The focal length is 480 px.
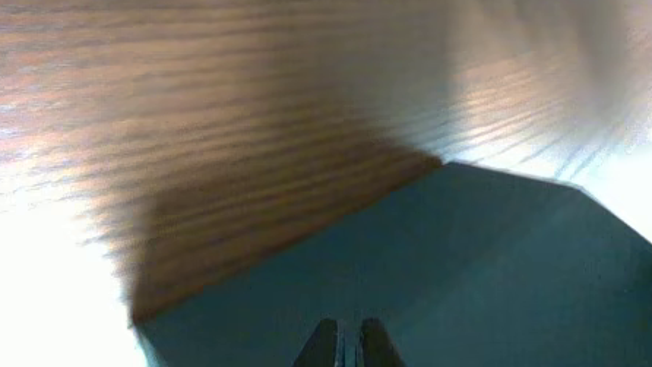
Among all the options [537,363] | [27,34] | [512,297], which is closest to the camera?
[27,34]

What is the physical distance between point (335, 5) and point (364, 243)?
0.114 meters

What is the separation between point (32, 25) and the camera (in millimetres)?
150

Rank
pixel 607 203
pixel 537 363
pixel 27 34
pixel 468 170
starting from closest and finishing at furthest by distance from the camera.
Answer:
pixel 27 34
pixel 537 363
pixel 468 170
pixel 607 203

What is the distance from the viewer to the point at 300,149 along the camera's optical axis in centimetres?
22.7

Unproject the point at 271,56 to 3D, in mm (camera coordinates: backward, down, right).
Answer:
(-206, -55, -24)

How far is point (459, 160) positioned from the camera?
312mm

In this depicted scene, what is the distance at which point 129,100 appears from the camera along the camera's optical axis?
17.4 centimetres

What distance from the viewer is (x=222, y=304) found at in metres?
0.199

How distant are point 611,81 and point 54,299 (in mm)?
489

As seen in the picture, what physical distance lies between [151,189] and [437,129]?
0.577ft

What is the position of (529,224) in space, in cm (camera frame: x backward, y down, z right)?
(-22.6, 2.0, 9.9)

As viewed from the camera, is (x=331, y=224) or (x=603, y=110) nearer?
(x=331, y=224)

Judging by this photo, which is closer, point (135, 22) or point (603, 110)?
point (135, 22)

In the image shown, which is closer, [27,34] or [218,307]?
[27,34]

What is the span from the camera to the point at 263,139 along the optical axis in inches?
8.41

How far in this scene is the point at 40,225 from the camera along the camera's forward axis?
0.164 metres

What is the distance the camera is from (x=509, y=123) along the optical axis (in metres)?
0.344

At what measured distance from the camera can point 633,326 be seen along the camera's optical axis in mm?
180

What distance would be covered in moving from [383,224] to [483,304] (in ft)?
0.233

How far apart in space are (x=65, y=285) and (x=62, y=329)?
17mm

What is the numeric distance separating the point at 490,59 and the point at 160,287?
24.5cm

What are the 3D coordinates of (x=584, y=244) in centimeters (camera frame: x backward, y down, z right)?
(-21.7, 2.9, 12.1)
